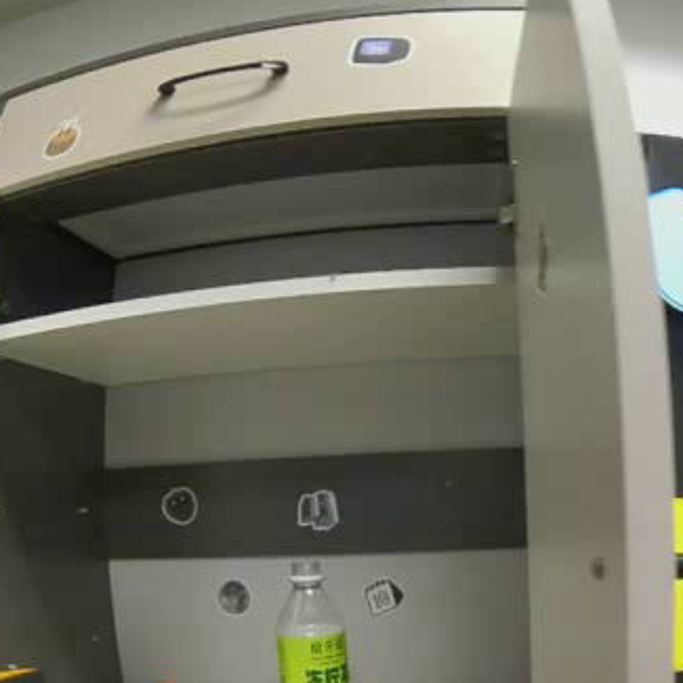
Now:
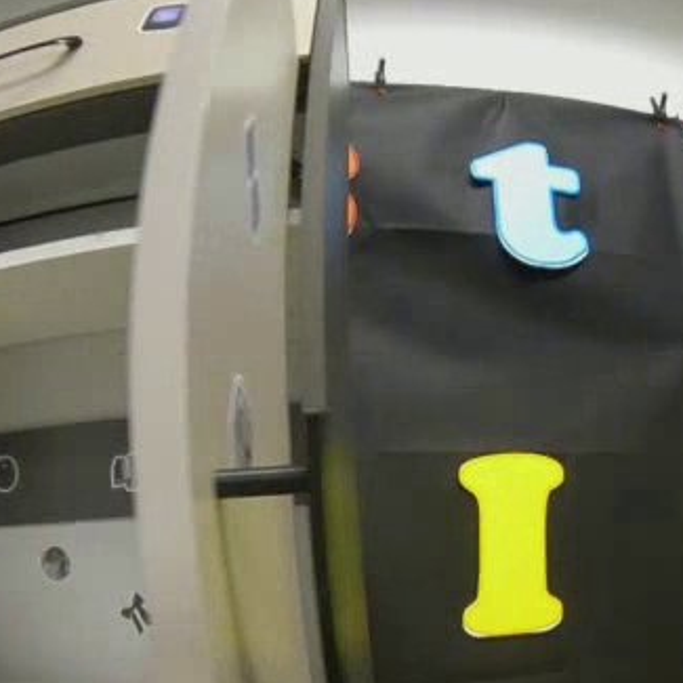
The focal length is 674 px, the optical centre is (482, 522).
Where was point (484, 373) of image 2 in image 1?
hidden
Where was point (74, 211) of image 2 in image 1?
[247, 243]
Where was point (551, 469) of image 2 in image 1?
out of view
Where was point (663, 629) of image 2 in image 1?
out of view
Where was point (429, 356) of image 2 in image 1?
hidden
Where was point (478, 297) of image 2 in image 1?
hidden
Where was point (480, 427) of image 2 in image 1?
hidden
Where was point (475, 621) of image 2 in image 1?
hidden
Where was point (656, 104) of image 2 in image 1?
out of view
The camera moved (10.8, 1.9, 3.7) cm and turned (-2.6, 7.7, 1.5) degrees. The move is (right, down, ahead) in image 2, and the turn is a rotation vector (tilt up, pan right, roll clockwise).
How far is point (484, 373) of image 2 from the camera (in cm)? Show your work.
Same point in image 1: hidden, so can't triangulate
Depth ≈ 102.7 cm
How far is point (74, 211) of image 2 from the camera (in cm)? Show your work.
Same point in image 1: (247, 243)
Lens distortion: too large to triangulate
Depth ≈ 63.0 cm
